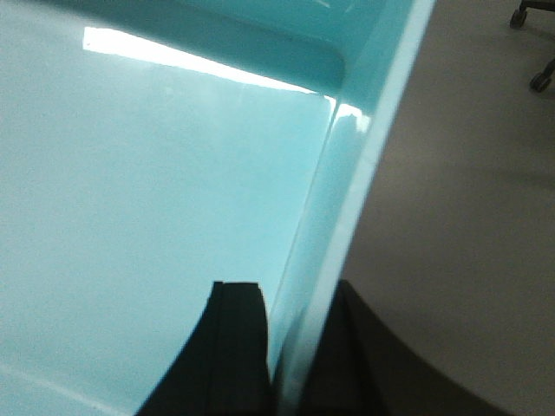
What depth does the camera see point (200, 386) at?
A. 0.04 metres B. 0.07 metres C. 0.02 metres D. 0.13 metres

B

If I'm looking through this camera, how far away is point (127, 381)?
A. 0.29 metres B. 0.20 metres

B

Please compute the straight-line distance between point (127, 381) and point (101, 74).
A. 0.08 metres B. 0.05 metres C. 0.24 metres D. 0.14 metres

D

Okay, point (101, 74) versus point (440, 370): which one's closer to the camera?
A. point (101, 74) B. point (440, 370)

A

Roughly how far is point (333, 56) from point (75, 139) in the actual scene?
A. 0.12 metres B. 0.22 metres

A

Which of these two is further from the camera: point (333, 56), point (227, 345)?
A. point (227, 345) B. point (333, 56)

B

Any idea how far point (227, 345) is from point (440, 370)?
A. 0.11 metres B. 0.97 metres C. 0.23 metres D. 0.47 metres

B

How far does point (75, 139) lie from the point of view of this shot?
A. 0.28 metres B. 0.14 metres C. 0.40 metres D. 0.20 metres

D

